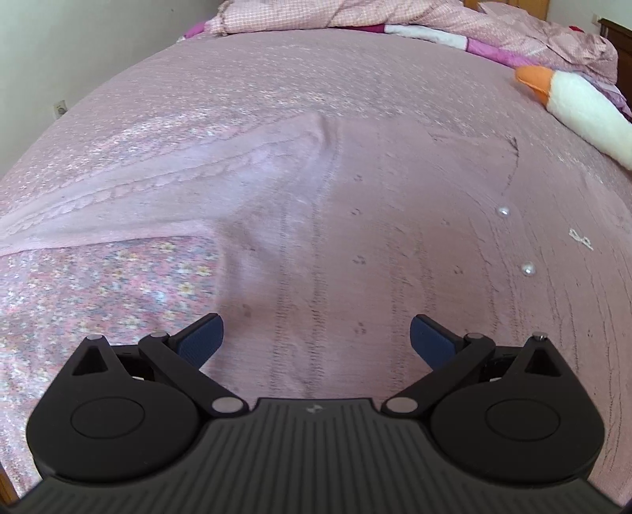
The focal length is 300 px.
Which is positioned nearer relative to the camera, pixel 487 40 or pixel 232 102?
pixel 232 102

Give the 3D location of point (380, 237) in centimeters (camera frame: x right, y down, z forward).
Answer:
(5.1, -0.9, 23.2)

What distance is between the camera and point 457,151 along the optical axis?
1.040 feet

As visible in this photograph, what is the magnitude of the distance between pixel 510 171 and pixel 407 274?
22.9 cm

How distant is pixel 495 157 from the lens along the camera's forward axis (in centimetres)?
31.6

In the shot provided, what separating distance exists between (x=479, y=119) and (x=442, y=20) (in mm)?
690

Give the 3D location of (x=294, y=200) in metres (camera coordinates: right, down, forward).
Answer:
(-0.019, -0.043, 0.258)

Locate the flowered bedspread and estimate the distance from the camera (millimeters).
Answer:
(99, 285), 200 millimeters

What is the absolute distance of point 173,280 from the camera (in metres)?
0.206

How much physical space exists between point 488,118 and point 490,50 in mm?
675

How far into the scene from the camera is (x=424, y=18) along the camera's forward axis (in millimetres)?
733

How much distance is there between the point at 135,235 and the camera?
233 mm

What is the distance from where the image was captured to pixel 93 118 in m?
0.415

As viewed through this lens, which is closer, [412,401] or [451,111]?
[412,401]

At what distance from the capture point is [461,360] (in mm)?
76

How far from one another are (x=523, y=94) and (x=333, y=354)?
28.97 inches

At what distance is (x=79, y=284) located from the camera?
0.651ft

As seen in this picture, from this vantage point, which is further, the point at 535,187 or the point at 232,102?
the point at 232,102
